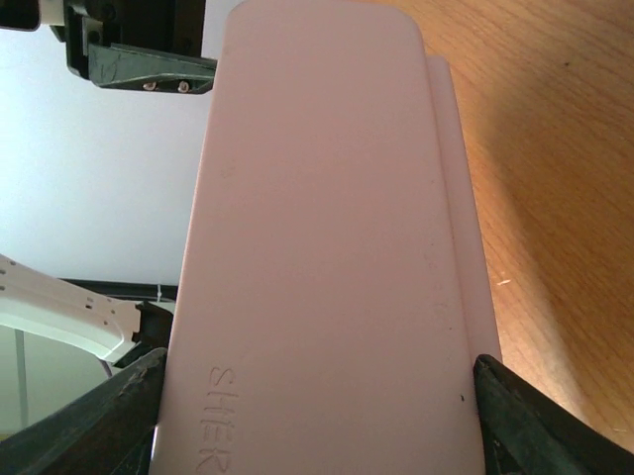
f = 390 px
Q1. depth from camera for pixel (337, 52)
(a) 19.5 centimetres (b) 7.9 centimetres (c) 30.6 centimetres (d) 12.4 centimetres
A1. d

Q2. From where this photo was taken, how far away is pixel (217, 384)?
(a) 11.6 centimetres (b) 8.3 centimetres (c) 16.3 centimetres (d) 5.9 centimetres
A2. b

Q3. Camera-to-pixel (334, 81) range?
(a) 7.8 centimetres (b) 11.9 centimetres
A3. b

